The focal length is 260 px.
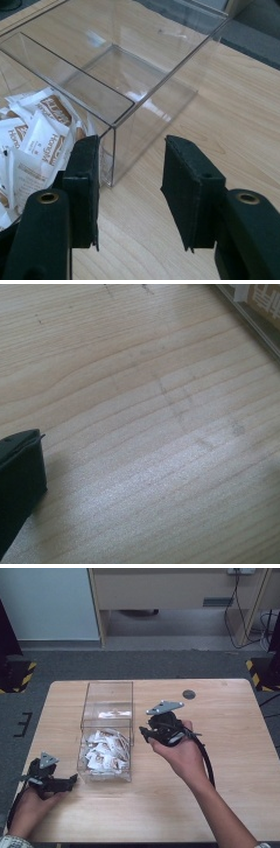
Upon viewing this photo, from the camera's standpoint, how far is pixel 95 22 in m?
0.336

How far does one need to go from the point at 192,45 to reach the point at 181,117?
0.089 meters

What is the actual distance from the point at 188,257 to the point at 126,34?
300mm

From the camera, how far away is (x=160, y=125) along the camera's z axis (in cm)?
30.4

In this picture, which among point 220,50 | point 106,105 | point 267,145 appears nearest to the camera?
point 106,105

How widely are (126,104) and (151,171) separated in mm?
111

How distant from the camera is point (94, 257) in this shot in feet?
0.769

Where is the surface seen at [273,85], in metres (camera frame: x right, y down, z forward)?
(0.189, -0.078, 0.389)

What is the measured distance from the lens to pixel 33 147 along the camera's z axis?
218 millimetres

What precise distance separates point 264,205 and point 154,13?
0.308m

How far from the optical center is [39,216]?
0.059 m

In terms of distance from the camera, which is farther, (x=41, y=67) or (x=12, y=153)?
(x=41, y=67)

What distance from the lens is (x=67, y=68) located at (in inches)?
8.59

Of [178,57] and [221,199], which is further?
[178,57]

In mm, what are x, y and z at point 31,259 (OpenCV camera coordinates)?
(-21, 23, 47)

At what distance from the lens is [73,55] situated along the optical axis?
0.339 m

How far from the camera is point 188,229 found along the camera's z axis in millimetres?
80

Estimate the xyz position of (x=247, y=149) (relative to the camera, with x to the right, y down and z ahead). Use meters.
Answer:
(0.127, 0.010, 0.322)

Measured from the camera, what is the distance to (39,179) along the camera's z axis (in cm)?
20.6

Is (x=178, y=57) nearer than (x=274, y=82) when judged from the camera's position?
Yes

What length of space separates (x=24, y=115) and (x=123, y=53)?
0.679 ft

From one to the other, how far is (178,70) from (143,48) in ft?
0.554

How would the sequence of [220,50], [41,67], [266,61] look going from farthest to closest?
1. [266,61]
2. [220,50]
3. [41,67]
